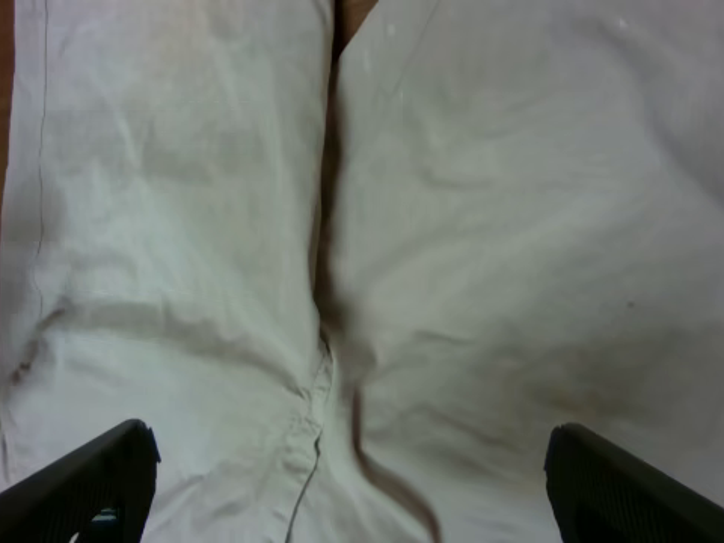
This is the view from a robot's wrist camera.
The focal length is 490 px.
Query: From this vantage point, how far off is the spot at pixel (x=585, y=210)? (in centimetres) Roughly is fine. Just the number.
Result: 20
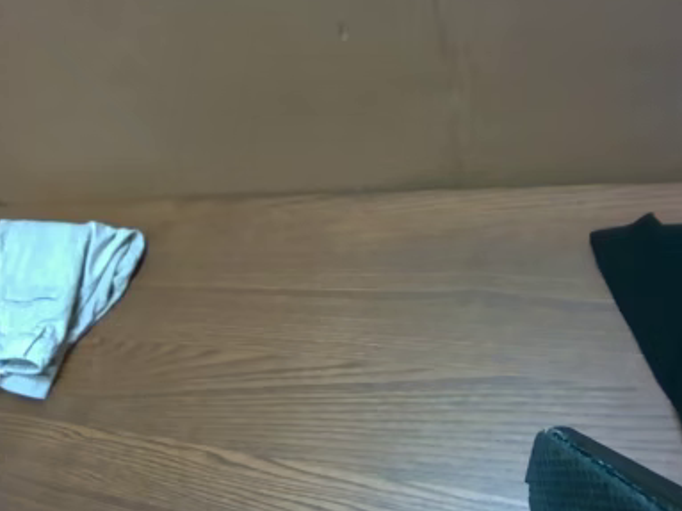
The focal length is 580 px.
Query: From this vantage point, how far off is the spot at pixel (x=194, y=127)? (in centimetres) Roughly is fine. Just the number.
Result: 77
